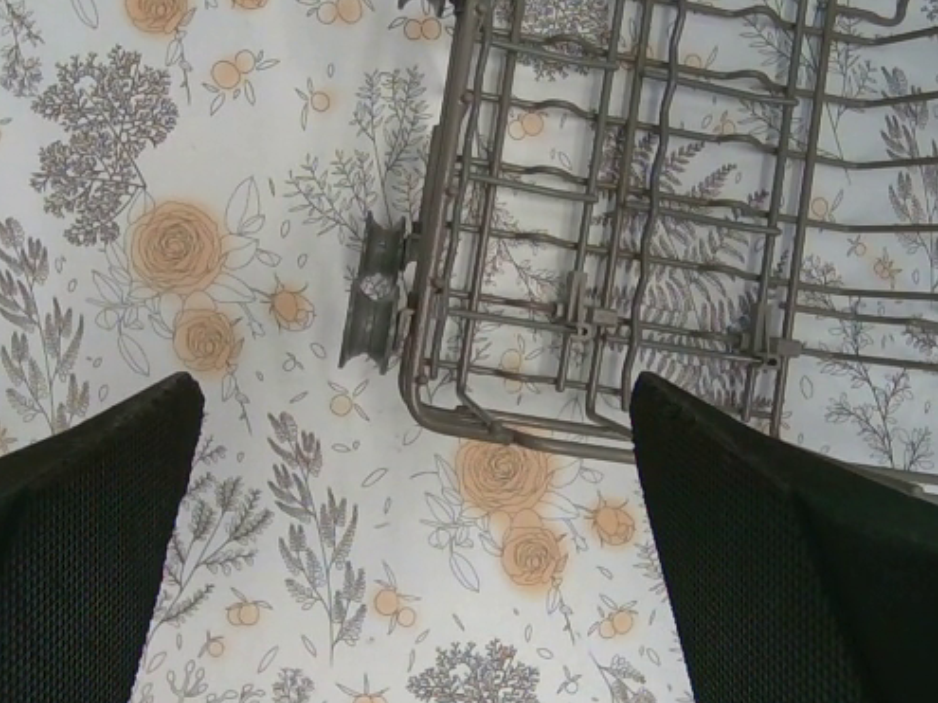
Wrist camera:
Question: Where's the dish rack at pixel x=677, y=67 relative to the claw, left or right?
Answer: right

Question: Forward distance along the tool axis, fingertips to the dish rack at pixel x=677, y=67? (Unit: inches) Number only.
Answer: 8

